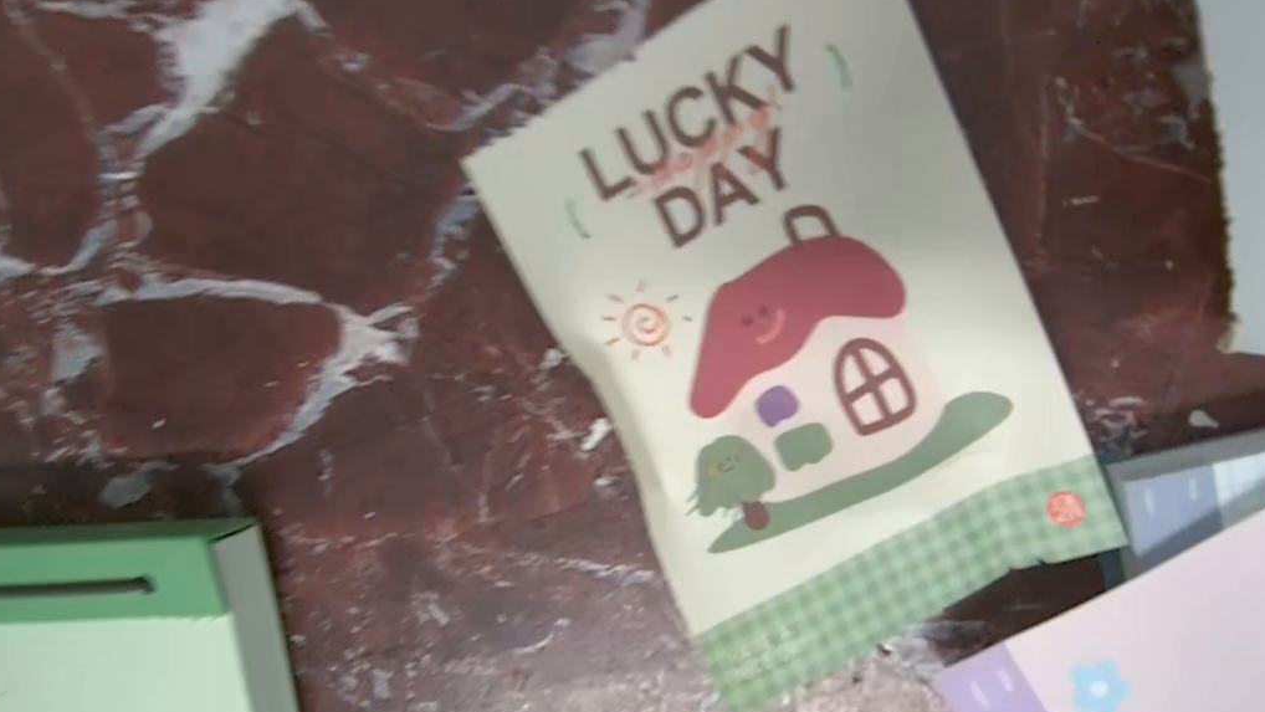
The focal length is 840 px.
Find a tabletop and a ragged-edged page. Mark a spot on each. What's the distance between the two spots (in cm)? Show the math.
Tabletop: at (67, 63), depth: about 18.2 cm
Ragged-edged page: at (790, 349), depth: about 17.6 cm
Gap across the image: about 16.7 cm
Depth gap = 18.2 - 17.6 = 0.6 cm
Straight-line distance = sqrt(gap across the image^2 + depth gap^2) = sqrt(16.7^2 + 0.6^2) = 16.7 cm
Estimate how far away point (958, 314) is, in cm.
16.9
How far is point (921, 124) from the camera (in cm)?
16.2
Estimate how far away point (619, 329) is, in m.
0.179
